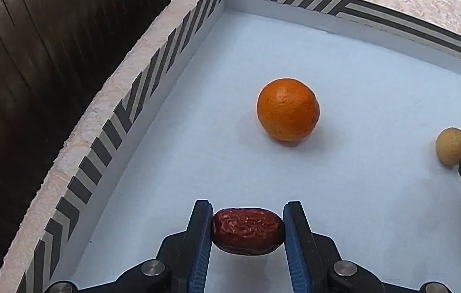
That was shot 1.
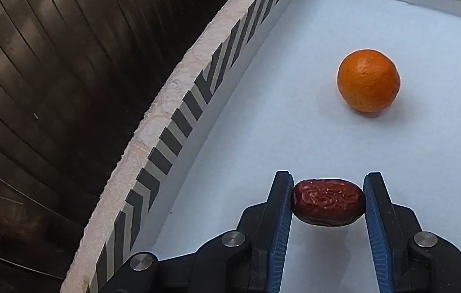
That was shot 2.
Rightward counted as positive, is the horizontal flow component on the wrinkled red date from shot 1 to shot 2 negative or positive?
positive
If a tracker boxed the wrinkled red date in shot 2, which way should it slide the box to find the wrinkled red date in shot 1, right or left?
left
